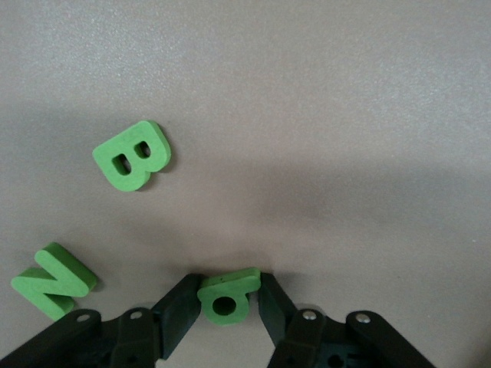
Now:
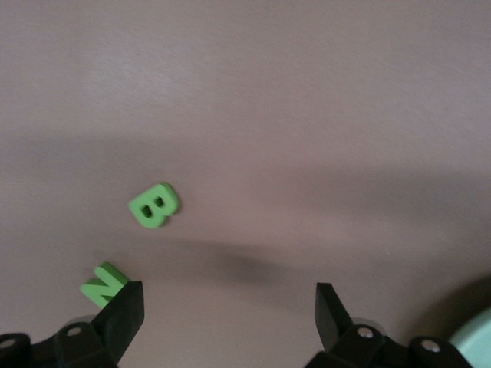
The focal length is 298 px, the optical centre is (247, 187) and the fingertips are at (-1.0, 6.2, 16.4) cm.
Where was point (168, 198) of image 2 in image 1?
[157, 145]
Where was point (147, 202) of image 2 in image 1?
[124, 150]
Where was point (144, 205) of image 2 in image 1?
[119, 153]
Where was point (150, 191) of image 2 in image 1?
[130, 132]
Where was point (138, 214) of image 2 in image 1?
[108, 168]
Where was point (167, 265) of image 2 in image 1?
[148, 250]
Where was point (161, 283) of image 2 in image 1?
[137, 278]
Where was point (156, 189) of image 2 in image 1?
[139, 130]
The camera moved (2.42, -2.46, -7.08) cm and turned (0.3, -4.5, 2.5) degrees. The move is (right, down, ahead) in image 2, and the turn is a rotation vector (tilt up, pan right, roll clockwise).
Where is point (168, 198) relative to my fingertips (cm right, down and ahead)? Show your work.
In image 1: (157, 145)
Lens distortion: small
Without the rotation = (157, 145) rotated by (-0.3, 4.5, -2.5) degrees = (180, 151)
Shift in y = 151 - 198 = -47 px
Pixels from centre = 151 - 187 = -36 px
Depth = (focal length × move down - pixels from centre × move ahead) / shift = (298 × (-2.46) - (-36) × (-7.08)) / (-47) = (-733.08 - 254.88) / (-47) = -987.96 / (-47) = 21.0 cm
Right of the camera = (x - centre x) × depth / focal length = (168 - 247) × 21.0 / 298 = -5.6 cm
Down from the camera = (y - centre y) × depth / focal length = (198 - 187) × 21.0 / 298 = 0.8 cm
Offset = (right, down, depth) - fingertips = (-5.6, 0.8, 21.0) - (-1.0, 6.2, 16.4) = (-4.6, -5.4, 4.6) cm
Between the fingers? no
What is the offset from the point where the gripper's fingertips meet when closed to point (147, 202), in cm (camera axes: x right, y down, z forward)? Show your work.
In image 1: (124, 150)
Lens distortion: small
Without the rotation = (124, 150) rotated by (-0.3, 4.5, -2.5) degrees = (149, 157)
Shift in y = 157 - 202 = -45 px
Pixels from centre = 157 - 187 = -30 px
Depth = (focal length × move down - pixels from centre × move ahead) / shift = (298 × (-2.46) - (-30) × (-7.08)) / (-45) = (-733.08 - 212.4) / (-45) = -945.48 / (-45) = 21.0 cm
Right of the camera = (x - centre x) × depth / focal length = (147 - 247) × 21.0 / 298 = -7.0 cm
Down from the camera = (y - centre y) × depth / focal length = (202 - 187) × 21.0 / 298 = 1.1 cm
Offset = (right, down, depth) - fingertips = (-7.0, 1.1, 21.0) - (-1.0, 6.2, 16.4) = (-6.0, -5.1, 4.6) cm
Between the fingers? no
